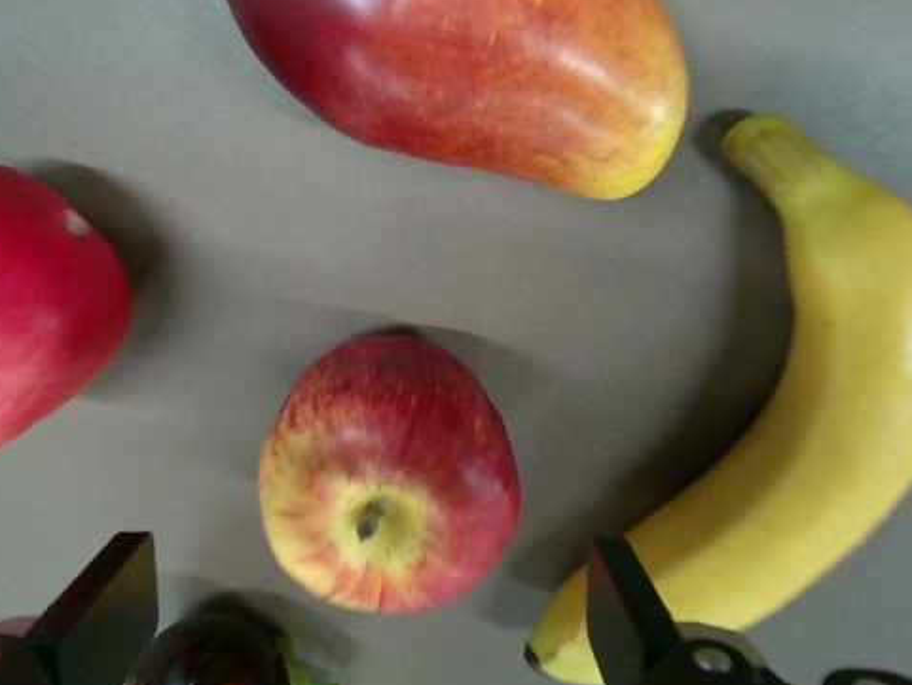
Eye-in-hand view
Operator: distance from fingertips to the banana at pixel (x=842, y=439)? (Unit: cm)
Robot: 13.6 cm
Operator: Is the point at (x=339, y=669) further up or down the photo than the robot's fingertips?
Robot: down
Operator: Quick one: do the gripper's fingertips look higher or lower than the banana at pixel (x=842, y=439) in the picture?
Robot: lower
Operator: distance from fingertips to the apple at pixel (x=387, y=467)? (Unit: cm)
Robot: 2.7 cm
